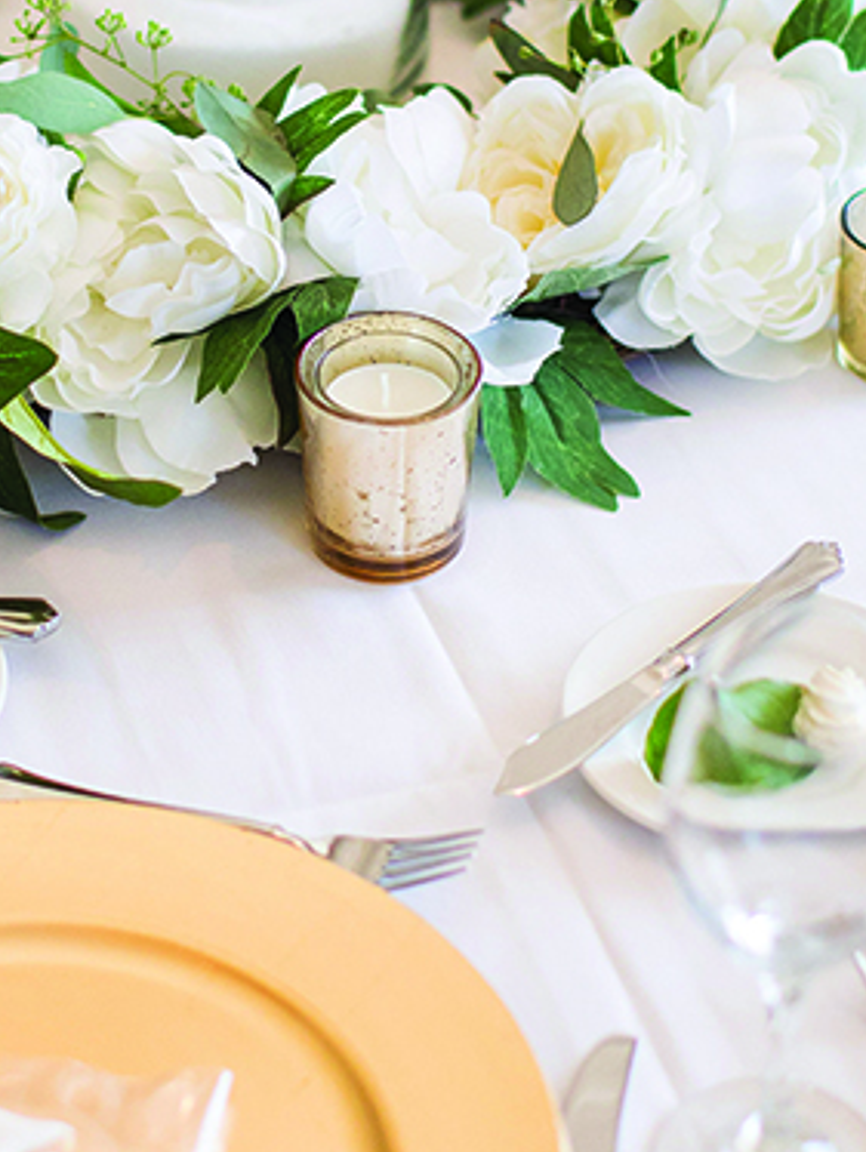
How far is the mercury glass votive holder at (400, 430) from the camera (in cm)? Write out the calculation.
Edges: (388, 310), (389, 581)
Real span ≈ 10.5 cm
Span in pixels = √((389 − 388)² + (581 − 310)²) = 271 px
Focal length ≈ 2500 px
Distance = focal length × real span ÷ span in pixels = 2500 × 10.5 ÷ 271 = 96.9 cm
